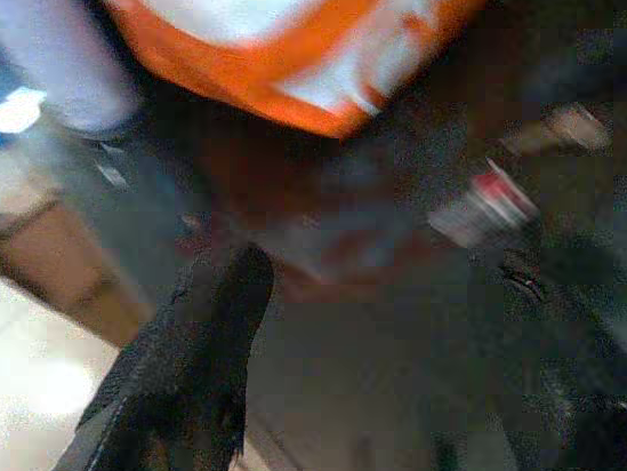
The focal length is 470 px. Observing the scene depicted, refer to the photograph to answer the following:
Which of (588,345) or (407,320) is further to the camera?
(407,320)

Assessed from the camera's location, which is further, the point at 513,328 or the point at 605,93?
the point at 605,93

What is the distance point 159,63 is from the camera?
0.302 meters

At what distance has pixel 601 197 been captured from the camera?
255 millimetres

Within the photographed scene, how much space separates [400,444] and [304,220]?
142mm

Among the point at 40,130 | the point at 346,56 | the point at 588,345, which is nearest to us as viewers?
the point at 588,345

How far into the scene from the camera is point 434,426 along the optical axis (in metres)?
0.220

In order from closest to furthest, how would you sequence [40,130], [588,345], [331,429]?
[588,345], [331,429], [40,130]

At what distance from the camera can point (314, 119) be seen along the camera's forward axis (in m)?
0.307

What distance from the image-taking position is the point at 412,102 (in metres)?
0.324

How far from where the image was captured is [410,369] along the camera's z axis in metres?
0.235

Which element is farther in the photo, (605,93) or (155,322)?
(605,93)

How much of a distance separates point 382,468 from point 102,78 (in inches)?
12.91

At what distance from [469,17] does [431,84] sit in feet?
0.240

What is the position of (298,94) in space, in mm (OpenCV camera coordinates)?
(-9, -88, 290)

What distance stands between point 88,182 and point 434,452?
30.7 centimetres

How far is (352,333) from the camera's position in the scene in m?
0.252

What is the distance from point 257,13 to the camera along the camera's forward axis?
0.795 feet

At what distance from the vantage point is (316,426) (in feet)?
0.765

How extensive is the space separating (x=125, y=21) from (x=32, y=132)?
0.615 ft

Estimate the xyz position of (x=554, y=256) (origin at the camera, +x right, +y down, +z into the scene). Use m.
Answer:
(0.129, 0.011, 0.245)

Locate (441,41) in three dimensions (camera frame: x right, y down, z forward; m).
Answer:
(0.096, -0.145, 0.342)

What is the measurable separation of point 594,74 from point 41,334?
1024 millimetres
